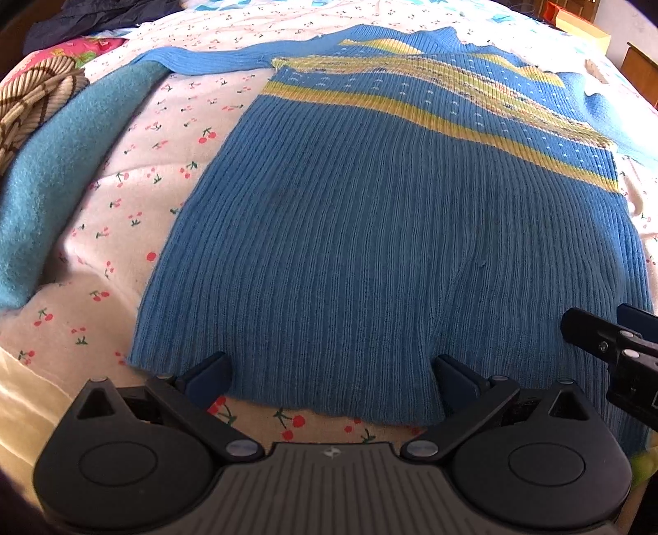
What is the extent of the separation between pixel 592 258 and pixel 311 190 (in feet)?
0.630

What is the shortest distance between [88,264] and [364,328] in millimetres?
180

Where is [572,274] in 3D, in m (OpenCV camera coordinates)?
(0.147, -0.007, 0.145)

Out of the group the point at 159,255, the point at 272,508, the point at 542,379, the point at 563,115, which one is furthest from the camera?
the point at 563,115

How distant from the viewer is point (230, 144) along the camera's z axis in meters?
0.179

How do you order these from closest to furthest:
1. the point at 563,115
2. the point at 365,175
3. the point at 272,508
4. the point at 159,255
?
1. the point at 272,508
2. the point at 159,255
3. the point at 365,175
4. the point at 563,115

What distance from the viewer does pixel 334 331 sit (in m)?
0.135

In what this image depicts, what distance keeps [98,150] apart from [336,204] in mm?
221

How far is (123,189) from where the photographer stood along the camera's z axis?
0.185m

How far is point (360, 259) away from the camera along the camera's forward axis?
15.0 cm

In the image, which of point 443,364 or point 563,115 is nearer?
point 443,364

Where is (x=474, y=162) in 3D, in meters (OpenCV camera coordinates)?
(0.099, -0.085, 0.183)

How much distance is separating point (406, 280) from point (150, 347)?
13.0 cm

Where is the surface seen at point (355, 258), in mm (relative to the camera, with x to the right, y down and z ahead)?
(12, -14, 151)

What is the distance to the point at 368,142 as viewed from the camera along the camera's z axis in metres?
0.188

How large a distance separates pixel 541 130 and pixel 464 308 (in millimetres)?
222

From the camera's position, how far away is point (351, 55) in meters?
0.260

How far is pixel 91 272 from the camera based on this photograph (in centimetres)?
15.7

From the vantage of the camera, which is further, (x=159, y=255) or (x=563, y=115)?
(x=563, y=115)

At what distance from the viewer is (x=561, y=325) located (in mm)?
130

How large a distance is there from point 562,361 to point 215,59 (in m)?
0.401

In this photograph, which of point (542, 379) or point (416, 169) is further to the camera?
point (416, 169)

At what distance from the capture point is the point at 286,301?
142mm
